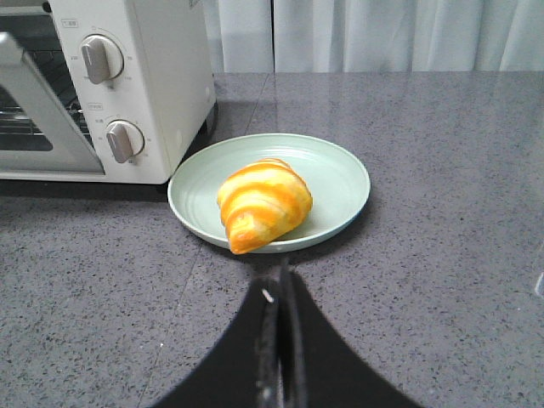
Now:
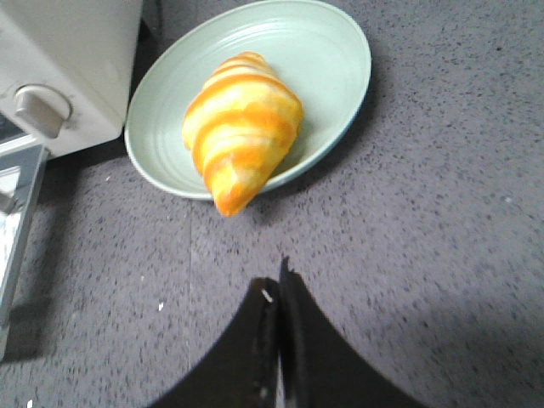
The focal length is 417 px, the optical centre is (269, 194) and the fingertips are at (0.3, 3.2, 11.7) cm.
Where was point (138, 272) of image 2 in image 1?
[137, 283]
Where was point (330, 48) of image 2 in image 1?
[340, 181]
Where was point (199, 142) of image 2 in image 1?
[231, 197]
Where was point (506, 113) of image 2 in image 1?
[457, 259]
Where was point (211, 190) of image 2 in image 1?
[229, 230]
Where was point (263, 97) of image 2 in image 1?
[288, 183]
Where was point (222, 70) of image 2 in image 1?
[263, 160]
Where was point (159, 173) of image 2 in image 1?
[184, 216]
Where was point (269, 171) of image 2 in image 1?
[276, 235]
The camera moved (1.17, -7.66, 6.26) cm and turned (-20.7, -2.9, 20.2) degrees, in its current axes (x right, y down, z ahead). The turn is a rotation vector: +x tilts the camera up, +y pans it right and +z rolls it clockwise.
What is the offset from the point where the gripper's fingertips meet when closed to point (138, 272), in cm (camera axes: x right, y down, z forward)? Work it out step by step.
Match in image 1: (137, 283)
Lens distortion: small
Corrected for the turn = (137, 283) rotated by (20.7, 2.9, -20.2) degrees = (174, 168)
Shift in y = 168 - 272 = -104 px
Pixels from centre = 168 - 194 = -26 px
Depth = (focal length * move down - pixels from centre * move ahead) / shift = (417 * (-7.66) - (-26) * 6.26) / (-104) = (-3194.22 - (-162.76)) / (-104) = -3031.46 / (-104) = 29.1 cm
Right of the camera = (x - centre x) * depth / focal length = (138 - 269) * 29.1 / 417 = -9.1 cm
Down from the camera = (y - centre y) * depth / focal length = (272 - 194) * 29.1 / 417 = 5.4 cm
Offset = (right, down, depth) - fingertips = (-9.1, 5.4, 29.1) - (0.3, 3.2, 11.7) = (-9.4, 2.2, 17.4) cm
Is that point where the fingertips would close? no
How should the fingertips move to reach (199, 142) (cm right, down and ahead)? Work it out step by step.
Match in image 1: (231, 197)
Lens distortion: small
Corrected for the turn = (231, 197) rotated by (20.7, 2.9, -20.2) degrees = (226, 54)
Shift in y = 54 - 142 = -88 px
Pixels from centre = 54 - 194 = -140 px
Depth = (focal length * move down - pixels from centre * move ahead) / shift = (417 * (-7.66) - (-140) * 6.26) / (-88) = (-3194.22 - (-876.4)) / (-88) = -2317.82 / (-88) = 26.3 cm
Right of the camera = (x - centre x) * depth / focal length = (199 - 269) * 26.3 / 417 = -4.4 cm
Down from the camera = (y - centre y) * depth / focal length = (142 - 194) * 26.3 / 417 = -3.3 cm
Offset = (right, down, depth) - fingertips = (-4.4, -3.3, 26.3) - (0.3, 3.2, 11.7) = (-4.7, -6.5, 14.6) cm
Is that point where the fingertips would close? no
